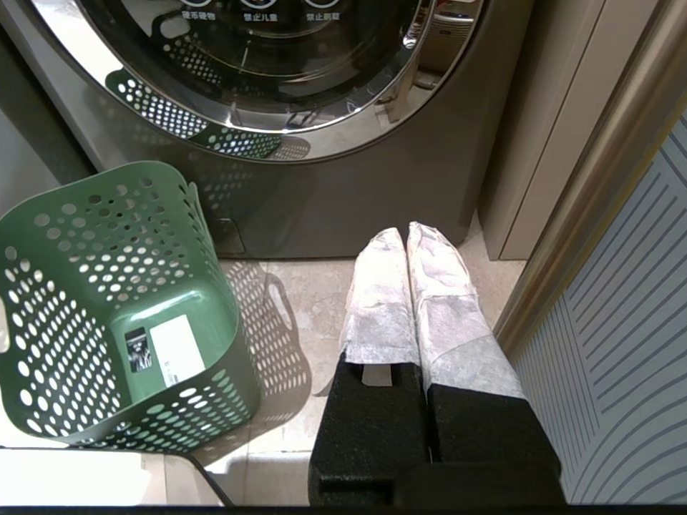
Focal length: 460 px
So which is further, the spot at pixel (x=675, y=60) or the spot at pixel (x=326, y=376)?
the spot at pixel (x=326, y=376)

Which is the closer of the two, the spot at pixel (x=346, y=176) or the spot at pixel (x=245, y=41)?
the spot at pixel (x=245, y=41)

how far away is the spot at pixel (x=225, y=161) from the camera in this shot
74.1 cm

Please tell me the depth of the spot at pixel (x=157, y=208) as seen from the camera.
79.3 cm

